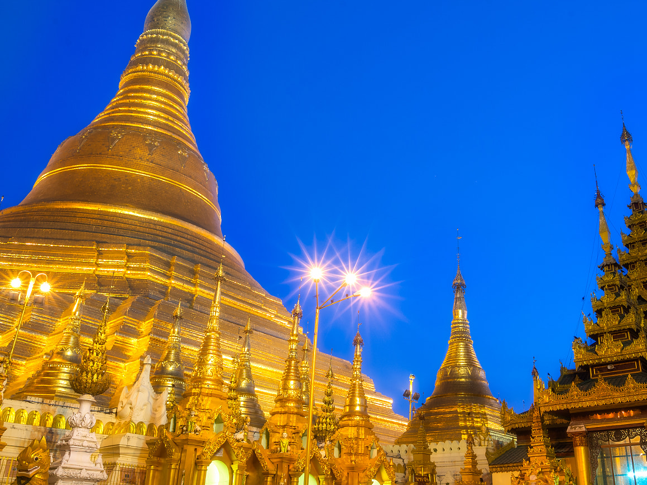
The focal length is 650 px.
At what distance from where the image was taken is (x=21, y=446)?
16.0 metres

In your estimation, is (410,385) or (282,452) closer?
(282,452)

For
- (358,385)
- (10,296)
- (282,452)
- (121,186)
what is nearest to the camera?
(282,452)

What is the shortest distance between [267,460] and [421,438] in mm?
15216

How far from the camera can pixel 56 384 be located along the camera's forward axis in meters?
20.4

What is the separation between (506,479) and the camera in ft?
85.3

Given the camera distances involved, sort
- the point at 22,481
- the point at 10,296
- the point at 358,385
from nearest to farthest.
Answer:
the point at 22,481 < the point at 358,385 < the point at 10,296

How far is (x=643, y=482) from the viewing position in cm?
2070

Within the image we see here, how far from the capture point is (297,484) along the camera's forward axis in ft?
64.3

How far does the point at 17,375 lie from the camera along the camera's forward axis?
2639cm

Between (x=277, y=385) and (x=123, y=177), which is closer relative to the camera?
(x=277, y=385)

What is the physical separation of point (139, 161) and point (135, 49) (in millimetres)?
13249

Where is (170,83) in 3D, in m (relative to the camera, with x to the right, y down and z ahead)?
(-11.10, -11.70, 48.92)

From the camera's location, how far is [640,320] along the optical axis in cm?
2560

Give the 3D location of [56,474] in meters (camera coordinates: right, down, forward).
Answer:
(-5.70, 5.00, 14.78)

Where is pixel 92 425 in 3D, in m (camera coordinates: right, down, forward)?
(-5.38, 4.29, 16.02)

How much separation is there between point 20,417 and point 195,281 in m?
20.5

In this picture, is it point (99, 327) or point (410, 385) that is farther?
point (410, 385)

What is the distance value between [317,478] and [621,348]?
12.7m

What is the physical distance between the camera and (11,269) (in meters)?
33.5

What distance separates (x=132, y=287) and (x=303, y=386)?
12.5 meters

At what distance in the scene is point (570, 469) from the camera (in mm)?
22809

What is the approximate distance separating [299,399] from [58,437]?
8934mm
